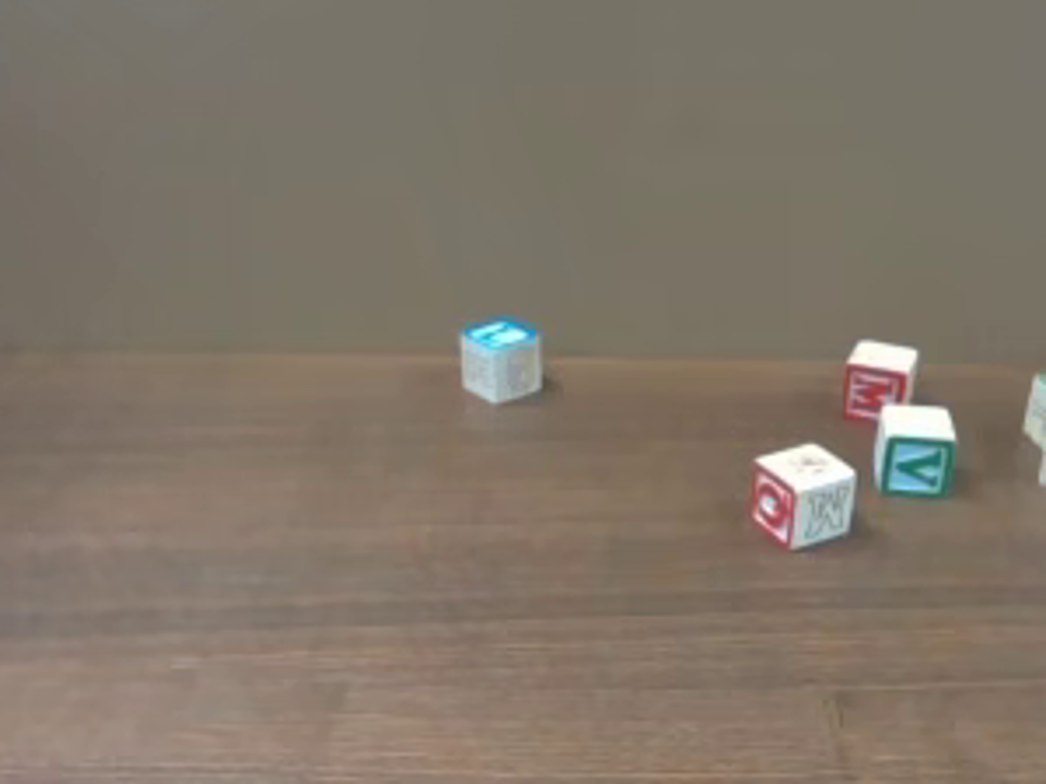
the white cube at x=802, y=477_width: 0.039 m.
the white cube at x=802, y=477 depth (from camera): 0.450 m.
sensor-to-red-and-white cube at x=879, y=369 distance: 0.546 m.
